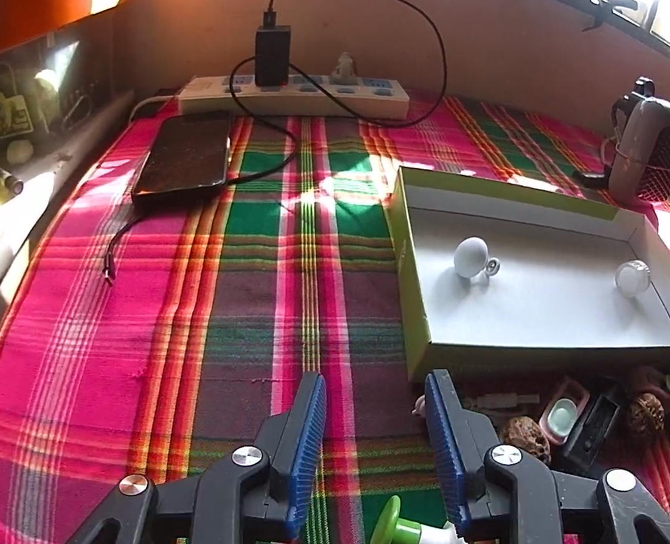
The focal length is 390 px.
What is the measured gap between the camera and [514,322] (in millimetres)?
214

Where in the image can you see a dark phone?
[184, 160]

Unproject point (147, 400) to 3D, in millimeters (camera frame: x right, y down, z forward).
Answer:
(-93, 61, 166)

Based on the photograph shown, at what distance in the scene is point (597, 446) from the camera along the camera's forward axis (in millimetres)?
139

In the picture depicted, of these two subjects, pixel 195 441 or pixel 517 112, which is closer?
pixel 195 441

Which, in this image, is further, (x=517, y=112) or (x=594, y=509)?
(x=517, y=112)

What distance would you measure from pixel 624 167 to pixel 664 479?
323 mm

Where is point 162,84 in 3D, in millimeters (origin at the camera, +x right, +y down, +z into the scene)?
(-251, -265, 463)

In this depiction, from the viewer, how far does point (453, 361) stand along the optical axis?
0.167m

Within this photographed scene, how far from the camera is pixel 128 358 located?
18.0 centimetres

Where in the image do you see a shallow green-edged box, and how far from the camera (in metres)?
[499, 367], 0.170 metres

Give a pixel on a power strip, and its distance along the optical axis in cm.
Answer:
[299,97], 37.9 cm

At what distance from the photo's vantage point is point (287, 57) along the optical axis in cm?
36.8

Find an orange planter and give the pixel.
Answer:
(30, 4)

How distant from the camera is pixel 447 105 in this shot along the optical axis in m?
0.468

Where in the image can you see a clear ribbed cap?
[632, 276]

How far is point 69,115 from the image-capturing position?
13.57 inches

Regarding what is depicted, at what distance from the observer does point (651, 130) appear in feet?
0.904

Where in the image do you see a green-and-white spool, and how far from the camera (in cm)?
[412, 541], 10.9 cm

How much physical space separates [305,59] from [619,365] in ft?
1.614

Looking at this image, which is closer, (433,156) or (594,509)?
(594,509)

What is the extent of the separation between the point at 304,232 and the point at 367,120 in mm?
194

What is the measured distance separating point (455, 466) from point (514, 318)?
167 millimetres
